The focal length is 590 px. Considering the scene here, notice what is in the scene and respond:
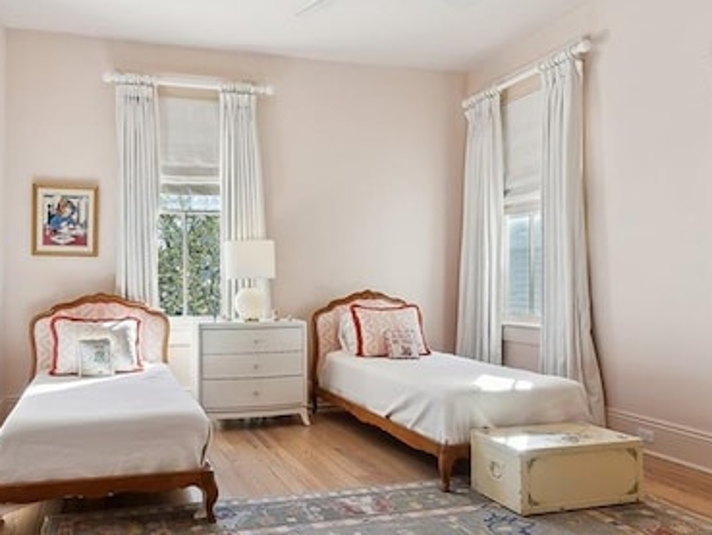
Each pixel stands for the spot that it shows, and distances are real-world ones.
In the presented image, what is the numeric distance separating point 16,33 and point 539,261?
456cm

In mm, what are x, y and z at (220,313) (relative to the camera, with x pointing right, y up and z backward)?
(-1172, -401, -4979)

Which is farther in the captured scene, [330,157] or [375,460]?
[330,157]

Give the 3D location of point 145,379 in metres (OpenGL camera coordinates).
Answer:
(-1.33, -0.71, -3.58)

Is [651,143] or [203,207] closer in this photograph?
[651,143]

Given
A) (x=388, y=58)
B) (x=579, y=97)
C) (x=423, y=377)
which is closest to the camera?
(x=423, y=377)

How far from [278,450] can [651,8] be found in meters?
3.74

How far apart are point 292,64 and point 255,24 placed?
2.61 feet

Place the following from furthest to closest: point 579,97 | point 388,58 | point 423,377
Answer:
point 388,58 > point 579,97 > point 423,377

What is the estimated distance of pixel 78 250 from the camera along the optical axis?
14.9ft

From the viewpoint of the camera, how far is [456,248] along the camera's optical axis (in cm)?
592

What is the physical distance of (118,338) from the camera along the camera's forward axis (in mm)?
4003

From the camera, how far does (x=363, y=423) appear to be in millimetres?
4814

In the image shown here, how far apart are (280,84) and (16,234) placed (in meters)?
2.61

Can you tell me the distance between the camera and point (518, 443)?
3.16 meters

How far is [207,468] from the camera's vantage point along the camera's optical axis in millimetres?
2754

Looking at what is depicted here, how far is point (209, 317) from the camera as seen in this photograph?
497 centimetres

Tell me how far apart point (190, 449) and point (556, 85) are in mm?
3722

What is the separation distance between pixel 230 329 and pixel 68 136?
207 centimetres

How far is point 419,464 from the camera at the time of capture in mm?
3821

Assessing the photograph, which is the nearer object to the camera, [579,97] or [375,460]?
[375,460]

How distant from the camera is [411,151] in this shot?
19.0ft

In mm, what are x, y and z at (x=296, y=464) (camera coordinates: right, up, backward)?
(-387, -1236, -3700)
